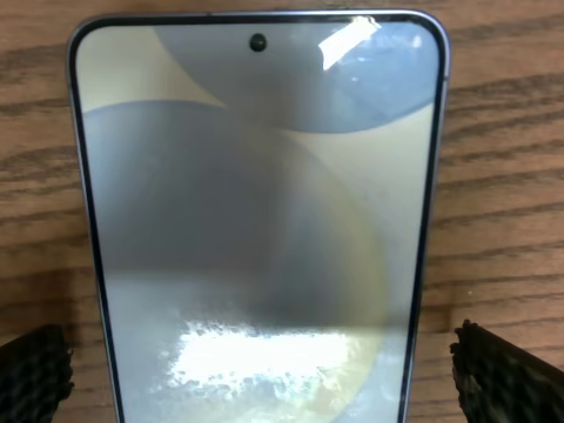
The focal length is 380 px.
depth at point (119,363) = 97 millimeters
distance from camera to point (194,142) = 83 millimeters
estimated depth of point (178,142) = 83 millimeters
dist point (194,142) to point (178,142) = 4 millimeters
more distant of point (317,371) / point (79,103) = point (317,371)
point (103,101) distance from lens = 78 millimeters
point (109,289) distance from viewpoint = 91 millimeters
range point (103,101) to point (317,371) = 86 millimeters
